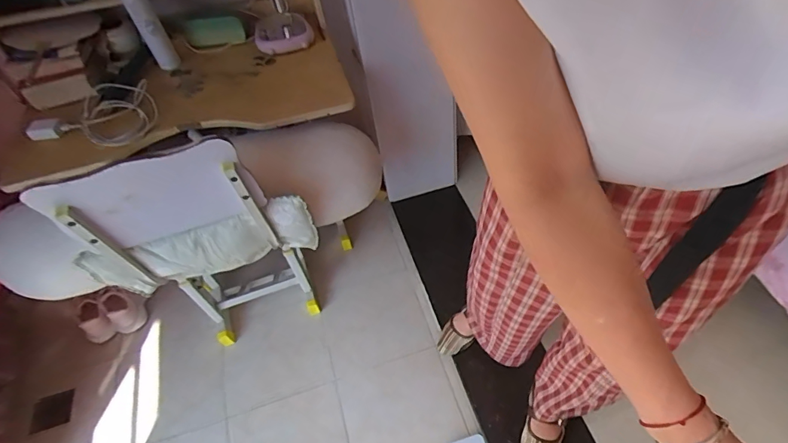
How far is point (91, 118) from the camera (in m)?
0.950
